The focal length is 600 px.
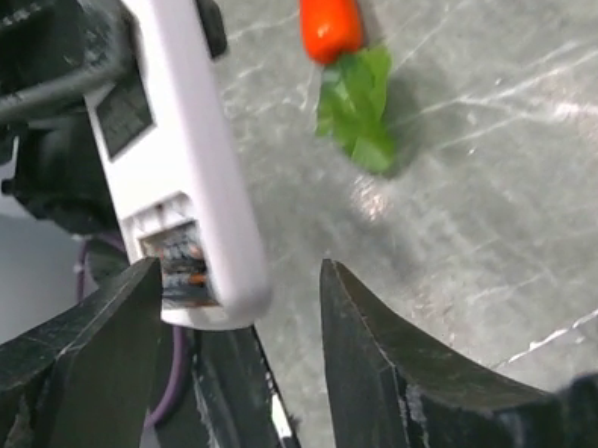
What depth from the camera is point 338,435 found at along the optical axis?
0.12 meters

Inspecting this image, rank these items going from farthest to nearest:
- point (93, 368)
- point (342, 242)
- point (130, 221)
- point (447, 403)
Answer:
point (342, 242) > point (130, 221) > point (93, 368) > point (447, 403)

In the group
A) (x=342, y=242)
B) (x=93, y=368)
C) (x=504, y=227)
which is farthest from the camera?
(x=342, y=242)

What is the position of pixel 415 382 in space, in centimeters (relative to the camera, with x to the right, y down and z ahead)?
(1.4, 2.0, 7.6)

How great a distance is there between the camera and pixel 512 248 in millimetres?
375

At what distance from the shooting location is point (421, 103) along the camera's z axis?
1.408 feet

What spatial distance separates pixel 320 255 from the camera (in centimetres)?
44.6

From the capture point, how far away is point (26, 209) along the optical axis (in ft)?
1.39

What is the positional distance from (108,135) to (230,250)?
0.190ft

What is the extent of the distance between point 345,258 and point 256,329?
9.1 centimetres

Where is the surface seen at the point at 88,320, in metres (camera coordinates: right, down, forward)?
(-0.036, 0.016, 0.100)

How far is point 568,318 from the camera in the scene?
350mm

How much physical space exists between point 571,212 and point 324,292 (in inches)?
10.81

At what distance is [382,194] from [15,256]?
44.1cm

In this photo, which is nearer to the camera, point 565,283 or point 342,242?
point 565,283

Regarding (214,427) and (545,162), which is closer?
(545,162)

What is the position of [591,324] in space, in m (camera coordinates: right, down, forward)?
(0.162, 0.056, 0.344)

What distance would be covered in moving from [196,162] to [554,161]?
0.30 meters

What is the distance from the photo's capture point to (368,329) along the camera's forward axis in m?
0.10

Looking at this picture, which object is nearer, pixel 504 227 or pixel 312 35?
pixel 504 227

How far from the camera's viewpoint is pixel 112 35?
0.428ft

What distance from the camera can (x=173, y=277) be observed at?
0.512 feet

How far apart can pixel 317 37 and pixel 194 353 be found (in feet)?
0.88
